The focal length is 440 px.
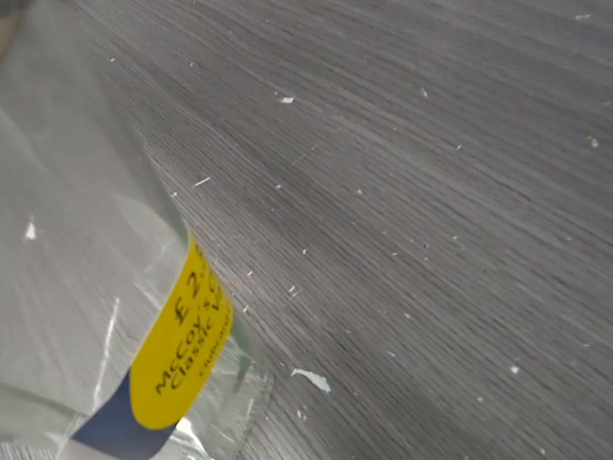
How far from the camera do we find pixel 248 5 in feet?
0.918

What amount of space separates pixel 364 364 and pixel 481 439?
4.1 cm

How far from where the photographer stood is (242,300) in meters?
0.201

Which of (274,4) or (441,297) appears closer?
(441,297)

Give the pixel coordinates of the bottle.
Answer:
[46, 234]

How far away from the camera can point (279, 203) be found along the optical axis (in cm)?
21.9

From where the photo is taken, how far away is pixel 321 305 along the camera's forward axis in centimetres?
19.4

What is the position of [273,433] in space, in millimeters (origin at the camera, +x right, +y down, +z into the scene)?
(-12, 76, 175)

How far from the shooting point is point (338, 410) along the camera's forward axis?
0.175 metres

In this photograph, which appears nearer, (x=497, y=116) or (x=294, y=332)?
(x=294, y=332)

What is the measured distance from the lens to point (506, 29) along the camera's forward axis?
9.10 inches

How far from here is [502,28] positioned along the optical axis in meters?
0.232

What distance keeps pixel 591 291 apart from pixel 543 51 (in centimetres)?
9.4

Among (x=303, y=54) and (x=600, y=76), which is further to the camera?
(x=303, y=54)

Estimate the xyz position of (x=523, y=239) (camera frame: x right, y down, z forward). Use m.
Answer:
(0.073, 0.005, 0.192)

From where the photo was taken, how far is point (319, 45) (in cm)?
25.4

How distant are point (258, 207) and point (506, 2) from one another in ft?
0.425

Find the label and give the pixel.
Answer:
[178, 343]

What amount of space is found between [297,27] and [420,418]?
19.3cm
